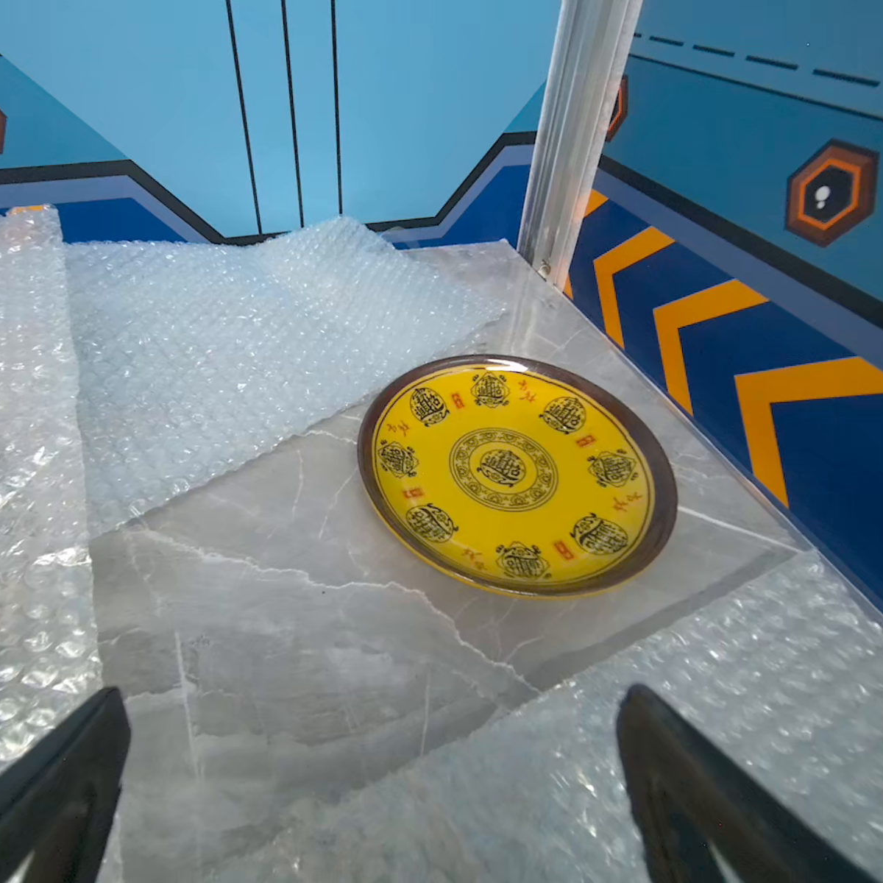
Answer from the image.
Operator: In order to align with the yellow dark-patterned round plate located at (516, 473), should the arm translate left or right?
A. left
B. right
Robot: B.
Operator: In this wrist-cam shot, is the bubble wrap located at (232, 344) right of the fingers?
A. No
B. Yes
Robot: A.
Operator: How far forward along the gripper's pointing direction does the yellow dark-patterned round plate sit relative to the gripper's fingertips?
A. 23.9 centimeters
B. 35.6 centimeters
C. 16.0 centimeters
D. 53.0 centimeters
Robot: C.
Operator: Moving forward 40 centimeters along where it's aimed, does the hand stay short of the bubble wrap located at (232, 344)?
A. Yes
B. No
Robot: B.
